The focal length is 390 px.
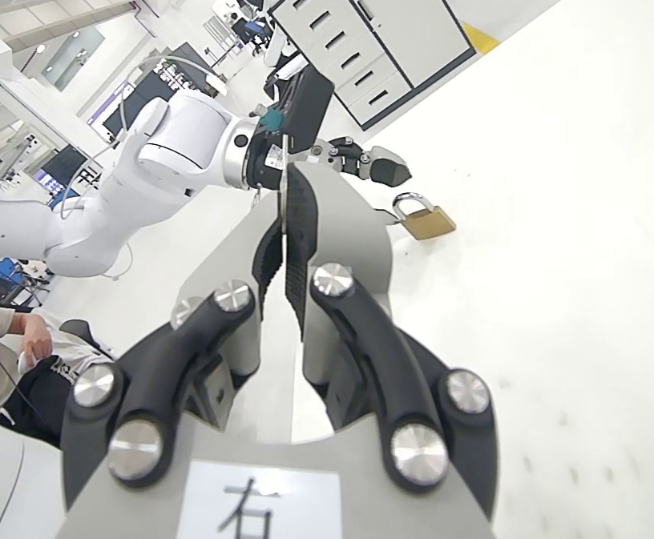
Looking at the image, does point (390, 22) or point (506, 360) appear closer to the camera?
point (506, 360)

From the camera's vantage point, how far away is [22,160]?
4872mm

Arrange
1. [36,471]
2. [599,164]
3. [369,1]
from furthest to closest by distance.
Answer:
[369,1], [36,471], [599,164]

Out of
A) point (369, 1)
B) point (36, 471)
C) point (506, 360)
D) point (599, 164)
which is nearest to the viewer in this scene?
point (506, 360)

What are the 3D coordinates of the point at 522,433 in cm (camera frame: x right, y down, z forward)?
(12.3, 10.2, 27.9)

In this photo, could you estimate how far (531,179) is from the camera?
1.252 feet

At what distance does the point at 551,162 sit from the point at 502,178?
0.151 feet

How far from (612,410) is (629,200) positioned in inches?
6.22

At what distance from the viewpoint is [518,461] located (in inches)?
10.68

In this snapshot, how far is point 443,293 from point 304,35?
233.4 cm

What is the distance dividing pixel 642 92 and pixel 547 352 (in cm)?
25.8

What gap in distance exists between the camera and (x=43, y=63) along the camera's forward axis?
4.797 meters

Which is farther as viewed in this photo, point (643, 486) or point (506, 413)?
point (506, 413)

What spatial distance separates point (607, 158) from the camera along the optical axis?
1.112ft

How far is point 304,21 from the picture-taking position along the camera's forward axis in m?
2.107

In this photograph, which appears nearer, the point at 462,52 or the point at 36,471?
the point at 36,471

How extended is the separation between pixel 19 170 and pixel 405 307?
6.629 m

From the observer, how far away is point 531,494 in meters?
0.257

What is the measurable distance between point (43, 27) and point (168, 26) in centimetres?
191.2

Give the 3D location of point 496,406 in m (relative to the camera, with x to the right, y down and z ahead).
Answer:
(0.116, 0.092, 0.298)

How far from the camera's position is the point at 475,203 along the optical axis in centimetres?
41.3

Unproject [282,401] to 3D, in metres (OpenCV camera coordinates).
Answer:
(-0.154, 0.467, 1.465)

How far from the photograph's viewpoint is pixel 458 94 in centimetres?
54.9
